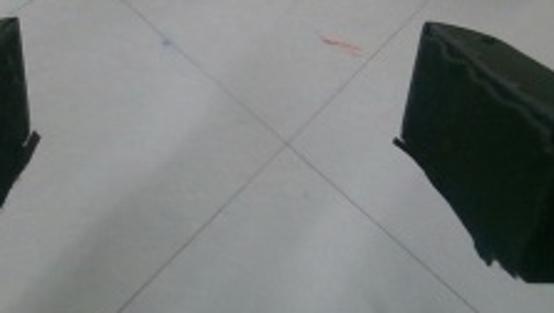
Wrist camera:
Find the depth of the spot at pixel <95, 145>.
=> From where the picture was taken, the spot at pixel <95, 145> is about 149 mm away.
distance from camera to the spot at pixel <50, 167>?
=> The spot at pixel <50, 167> sits 144 mm from the camera.
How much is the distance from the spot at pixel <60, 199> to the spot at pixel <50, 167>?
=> From the spot at pixel <60, 199> to the spot at pixel <50, 167> it is 10 mm.
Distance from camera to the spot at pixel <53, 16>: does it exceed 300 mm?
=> no
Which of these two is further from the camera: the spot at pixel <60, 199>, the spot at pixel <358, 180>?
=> Comparing the spot at pixel <358, 180> and the spot at pixel <60, 199>, the more distant object is the spot at pixel <358, 180>.
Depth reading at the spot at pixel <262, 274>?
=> The range from the camera to the spot at pixel <262, 274> is 146 mm.
